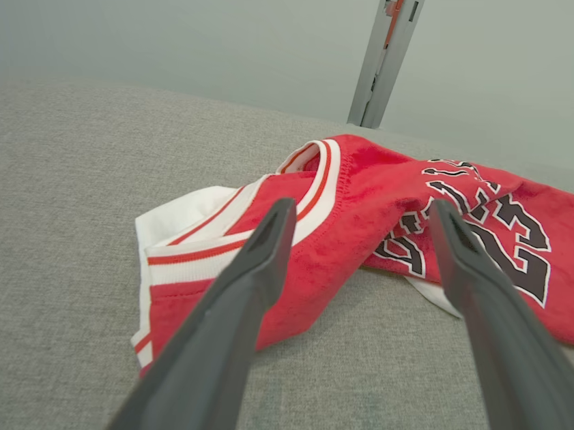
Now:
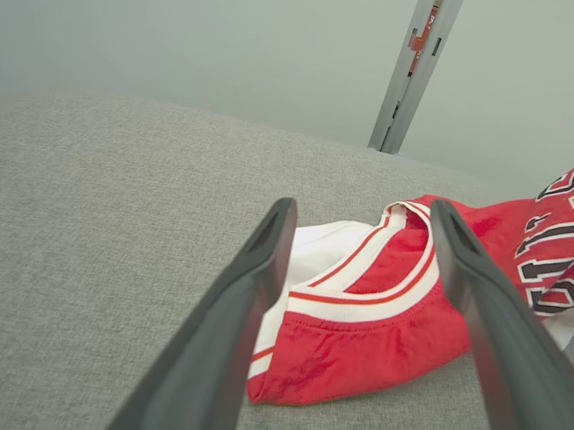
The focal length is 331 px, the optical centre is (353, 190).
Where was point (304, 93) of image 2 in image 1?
[275, 68]
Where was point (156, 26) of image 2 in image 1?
[105, 1]
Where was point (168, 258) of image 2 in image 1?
[110, 258]
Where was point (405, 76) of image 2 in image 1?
[381, 49]
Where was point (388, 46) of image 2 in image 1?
[362, 13]
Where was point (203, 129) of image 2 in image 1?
[156, 109]
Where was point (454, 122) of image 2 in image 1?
[435, 93]
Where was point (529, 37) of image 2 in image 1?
out of view
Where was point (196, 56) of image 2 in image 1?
[153, 33]
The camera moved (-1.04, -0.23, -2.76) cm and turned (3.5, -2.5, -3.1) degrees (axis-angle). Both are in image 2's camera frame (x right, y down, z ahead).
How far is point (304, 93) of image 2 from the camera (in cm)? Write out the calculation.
Match in image 1: (275, 68)
Lens distortion: small
Corrected for the turn = (275, 68) rotated by (-3.5, 2.5, 3.1) degrees = (297, 88)
Disparity in x = 297 - 304 = -7 px, too small to triangulate
Depth by eye ≈ 67.9 cm
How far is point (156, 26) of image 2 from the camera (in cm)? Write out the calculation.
Match in image 1: (105, 1)
Lens distortion: too large to triangulate
Depth by eye ≈ 58.7 cm
